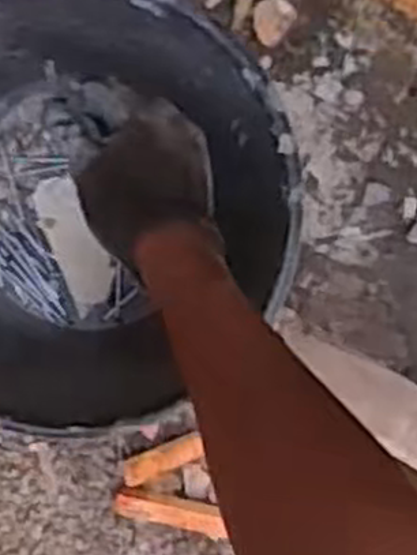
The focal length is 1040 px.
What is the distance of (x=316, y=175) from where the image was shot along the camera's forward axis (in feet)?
7.674

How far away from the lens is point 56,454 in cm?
221.2

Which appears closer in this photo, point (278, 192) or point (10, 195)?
point (278, 192)

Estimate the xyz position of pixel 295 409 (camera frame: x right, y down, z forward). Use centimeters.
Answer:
(4.3, 6.5, 51.7)

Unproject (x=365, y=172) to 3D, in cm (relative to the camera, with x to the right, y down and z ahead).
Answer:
(34.0, -22.6, 235.0)

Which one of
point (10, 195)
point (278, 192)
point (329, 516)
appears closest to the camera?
point (329, 516)

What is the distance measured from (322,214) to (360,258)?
13.0cm

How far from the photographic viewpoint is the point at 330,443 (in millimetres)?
501

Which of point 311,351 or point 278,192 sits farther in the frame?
point 311,351

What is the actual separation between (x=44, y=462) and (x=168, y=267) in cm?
170.7

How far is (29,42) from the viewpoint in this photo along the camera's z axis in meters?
0.792

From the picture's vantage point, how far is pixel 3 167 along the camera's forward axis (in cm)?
82.6

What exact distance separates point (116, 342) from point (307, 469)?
1.124ft

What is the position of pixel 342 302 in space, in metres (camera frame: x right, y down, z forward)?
(0.299, 0.057, 2.379)

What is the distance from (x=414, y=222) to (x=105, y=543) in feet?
3.211

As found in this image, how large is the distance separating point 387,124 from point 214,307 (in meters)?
1.868

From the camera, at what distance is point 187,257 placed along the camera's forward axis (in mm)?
565

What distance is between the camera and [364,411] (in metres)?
0.849

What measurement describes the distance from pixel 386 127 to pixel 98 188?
1821 mm

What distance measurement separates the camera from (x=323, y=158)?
2.349 m

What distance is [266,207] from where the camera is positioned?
2.195 feet

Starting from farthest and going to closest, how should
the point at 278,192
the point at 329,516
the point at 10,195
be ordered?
the point at 10,195, the point at 278,192, the point at 329,516
